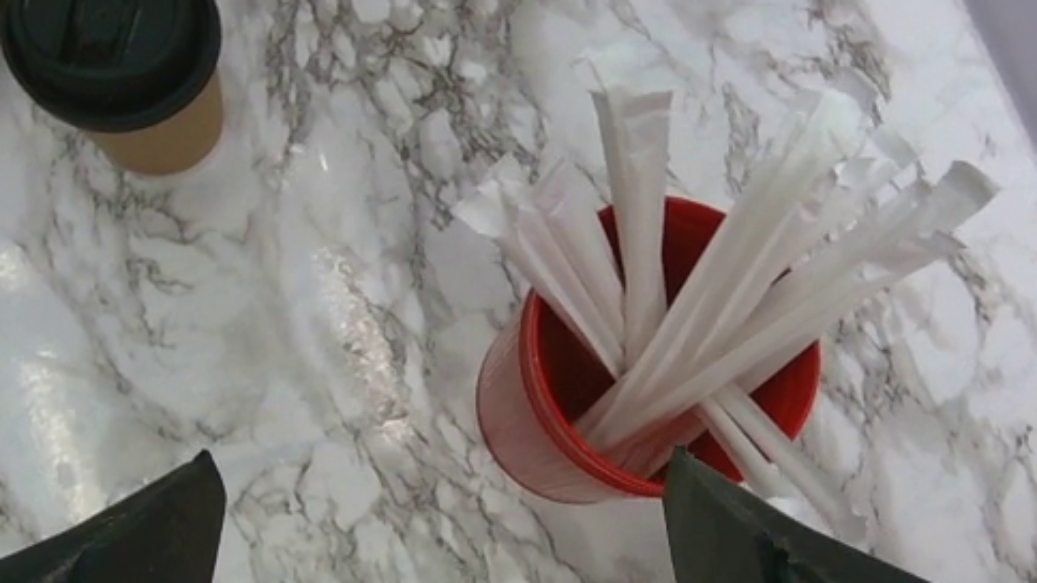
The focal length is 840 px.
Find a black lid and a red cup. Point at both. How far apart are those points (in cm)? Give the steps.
Black lid: at (110, 13), depth ~ 34.2 cm
Red cup: at (538, 376), depth ~ 28.5 cm
Difference across the image ~ 22.6 cm
Depth difference = 34.2 - 28.5 = 5.7 cm
Straight-line distance = sqrt(difference across the image**2 + depth difference**2) = sqrt(22.6**2 + 5.7**2) = 23.3 cm
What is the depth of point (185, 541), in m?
0.13
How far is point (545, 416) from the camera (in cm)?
29.0
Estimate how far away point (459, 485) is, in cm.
42.7
